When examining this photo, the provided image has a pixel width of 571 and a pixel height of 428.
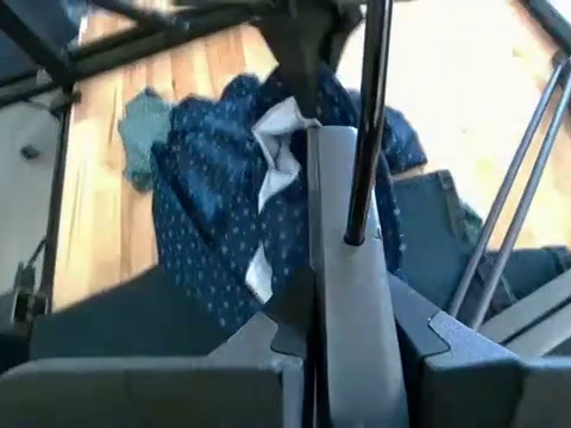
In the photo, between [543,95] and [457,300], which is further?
[543,95]

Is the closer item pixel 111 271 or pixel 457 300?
pixel 457 300

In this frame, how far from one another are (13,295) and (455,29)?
676 mm

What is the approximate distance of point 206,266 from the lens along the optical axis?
1.200 ft

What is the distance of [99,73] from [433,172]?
1.996ft

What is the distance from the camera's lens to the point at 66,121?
0.659 meters

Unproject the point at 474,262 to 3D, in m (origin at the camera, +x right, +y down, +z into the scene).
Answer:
(0.170, 0.043, 0.339)

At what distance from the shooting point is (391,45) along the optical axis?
1.824ft

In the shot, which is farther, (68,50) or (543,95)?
(68,50)

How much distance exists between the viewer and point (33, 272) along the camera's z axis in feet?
1.692

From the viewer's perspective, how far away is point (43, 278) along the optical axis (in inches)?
20.30

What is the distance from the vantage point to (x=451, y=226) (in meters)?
0.364

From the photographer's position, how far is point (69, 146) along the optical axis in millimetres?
628

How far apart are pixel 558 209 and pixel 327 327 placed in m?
0.429

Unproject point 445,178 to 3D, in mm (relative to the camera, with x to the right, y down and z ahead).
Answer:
(162, -35, 383)

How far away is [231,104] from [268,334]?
1.546 ft

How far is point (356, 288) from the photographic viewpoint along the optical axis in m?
0.074

